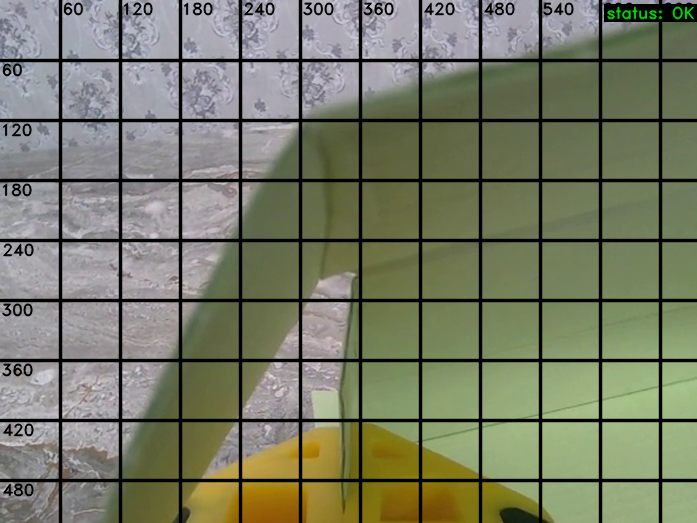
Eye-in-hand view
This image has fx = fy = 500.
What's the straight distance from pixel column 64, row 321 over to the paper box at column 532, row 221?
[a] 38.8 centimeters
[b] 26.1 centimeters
[b]
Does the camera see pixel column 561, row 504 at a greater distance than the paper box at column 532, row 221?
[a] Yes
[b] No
[a]
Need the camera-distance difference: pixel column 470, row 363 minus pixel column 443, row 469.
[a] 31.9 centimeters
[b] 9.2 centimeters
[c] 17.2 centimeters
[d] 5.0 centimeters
[d]
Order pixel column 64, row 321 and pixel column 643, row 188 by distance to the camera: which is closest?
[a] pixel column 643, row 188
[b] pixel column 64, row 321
[a]
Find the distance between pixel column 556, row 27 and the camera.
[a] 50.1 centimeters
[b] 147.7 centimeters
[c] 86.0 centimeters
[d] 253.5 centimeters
[a]
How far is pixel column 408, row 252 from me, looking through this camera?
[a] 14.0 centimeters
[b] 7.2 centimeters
[b]
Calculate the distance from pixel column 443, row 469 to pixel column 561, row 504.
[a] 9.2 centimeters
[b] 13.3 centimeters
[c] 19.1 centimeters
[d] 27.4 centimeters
[a]
